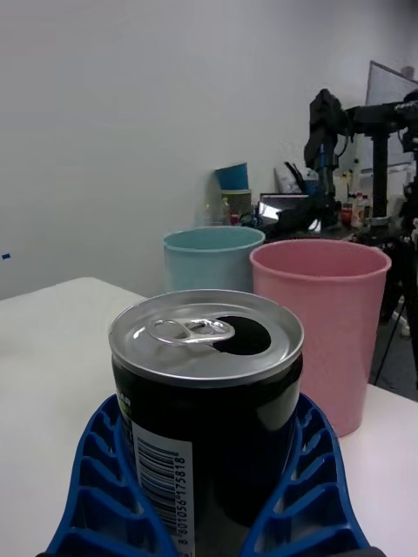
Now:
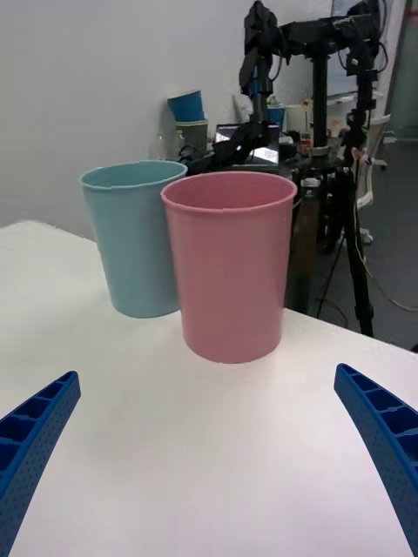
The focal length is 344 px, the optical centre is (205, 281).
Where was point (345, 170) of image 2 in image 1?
[406, 239]
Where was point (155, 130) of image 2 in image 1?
[202, 197]
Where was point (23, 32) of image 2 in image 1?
[96, 115]
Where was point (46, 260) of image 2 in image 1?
[105, 317]
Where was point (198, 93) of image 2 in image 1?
[244, 165]
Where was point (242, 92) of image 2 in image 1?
[305, 166]
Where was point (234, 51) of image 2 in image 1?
[277, 129]
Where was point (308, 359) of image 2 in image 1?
[398, 443]
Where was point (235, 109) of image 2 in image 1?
[276, 179]
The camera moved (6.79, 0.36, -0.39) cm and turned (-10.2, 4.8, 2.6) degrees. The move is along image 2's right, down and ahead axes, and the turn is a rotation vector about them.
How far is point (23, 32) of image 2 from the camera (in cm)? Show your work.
In image 1: (96, 115)
Lens distortion: too large to triangulate
Depth ≈ 131.4 cm
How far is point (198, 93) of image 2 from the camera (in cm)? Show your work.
In image 1: (244, 165)
Lens distortion: small
Corrected for the turn = (244, 165) rotated by (10.2, -4.8, -2.6) degrees = (210, 91)
Parallax in x = 210 − 198 = 12 px
Pixels from centre = 210 − 205 = 5 px
Depth = (focal length × move right − pixels from centre × move ahead) / parallax = (344 × 6.79 − 5 × (-0.39)) / 12 = (2335.76 − (-1.95)) / 12 = 2337.71 / 12 = 194.8 cm
